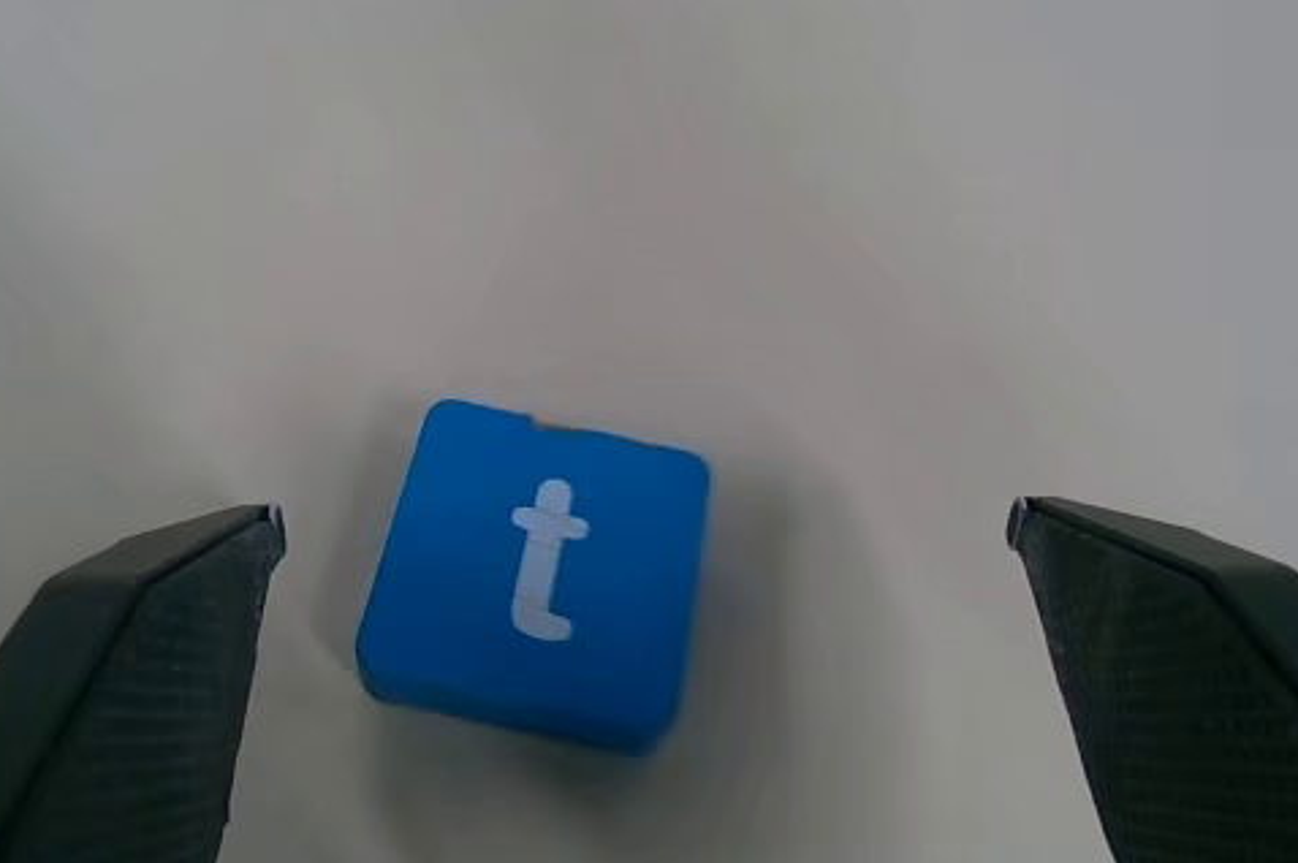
Grasp planning: width of the blue block, in centimeters? Answer in a sentence.
Answer:
The width across the blue block works out to 3 centimetres.
